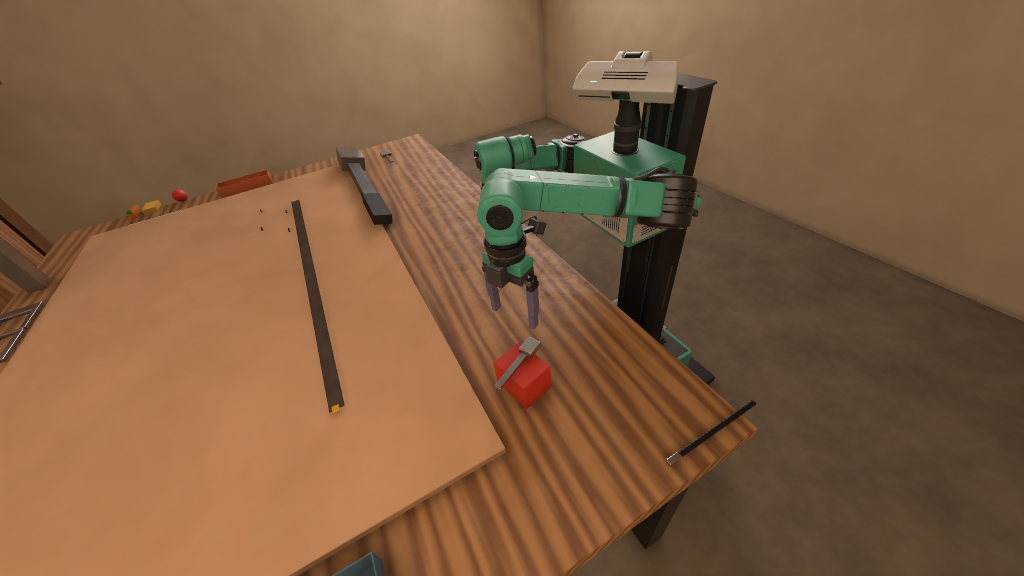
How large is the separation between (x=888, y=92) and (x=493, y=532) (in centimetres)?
251.9

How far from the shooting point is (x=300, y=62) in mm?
3040

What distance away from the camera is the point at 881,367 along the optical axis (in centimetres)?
157.9

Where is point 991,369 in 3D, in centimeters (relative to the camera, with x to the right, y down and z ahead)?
(195.8, 33.3, 152.1)

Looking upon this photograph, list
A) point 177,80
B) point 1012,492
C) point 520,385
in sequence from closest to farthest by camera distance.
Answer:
point 520,385
point 1012,492
point 177,80

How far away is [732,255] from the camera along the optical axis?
220.9 cm

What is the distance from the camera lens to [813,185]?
2195mm

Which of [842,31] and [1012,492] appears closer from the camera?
[1012,492]

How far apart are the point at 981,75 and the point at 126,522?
3045 millimetres

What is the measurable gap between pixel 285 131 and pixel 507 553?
3744mm

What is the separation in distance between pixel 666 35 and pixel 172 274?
3.178m

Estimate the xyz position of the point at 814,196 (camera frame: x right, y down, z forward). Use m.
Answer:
(1.798, -0.544, 2.214)

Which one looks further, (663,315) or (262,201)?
(262,201)

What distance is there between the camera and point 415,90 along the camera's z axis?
3560 millimetres

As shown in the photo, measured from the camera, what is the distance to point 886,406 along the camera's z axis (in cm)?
145.5

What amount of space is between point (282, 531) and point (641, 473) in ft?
2.173

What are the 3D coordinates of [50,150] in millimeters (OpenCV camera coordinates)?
(-3281, -978, 2648)

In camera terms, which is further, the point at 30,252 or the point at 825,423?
the point at 30,252

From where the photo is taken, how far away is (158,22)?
256.1 cm

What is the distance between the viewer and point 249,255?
4.535 ft

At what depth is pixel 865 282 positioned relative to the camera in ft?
6.368

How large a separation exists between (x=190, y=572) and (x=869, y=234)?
2.988 m

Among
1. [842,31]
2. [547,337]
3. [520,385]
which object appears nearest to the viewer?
[520,385]
